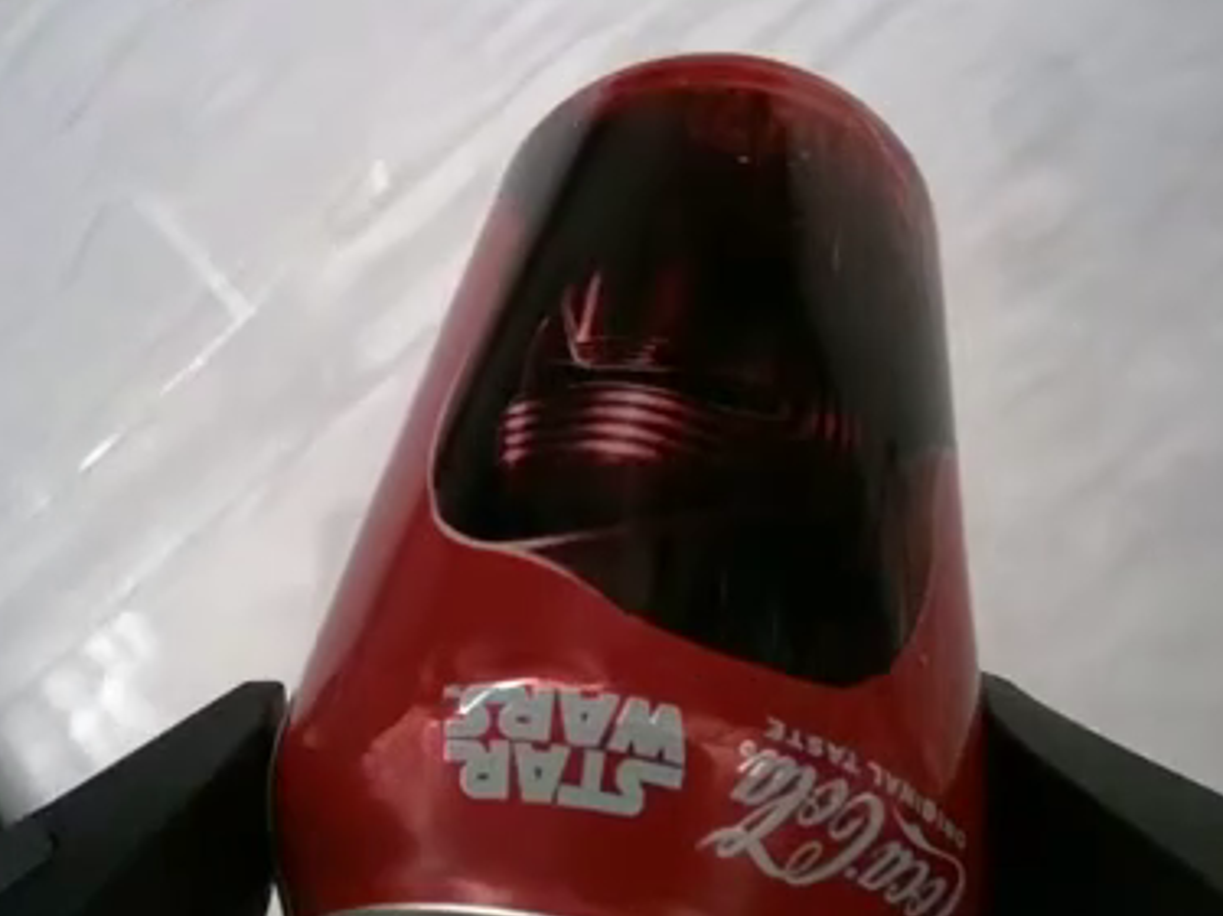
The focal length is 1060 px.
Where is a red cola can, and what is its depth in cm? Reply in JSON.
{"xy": [627, 793], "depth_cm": 7.5}
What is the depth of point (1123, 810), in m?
0.074
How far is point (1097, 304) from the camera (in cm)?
23.8
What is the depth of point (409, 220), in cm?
24.1
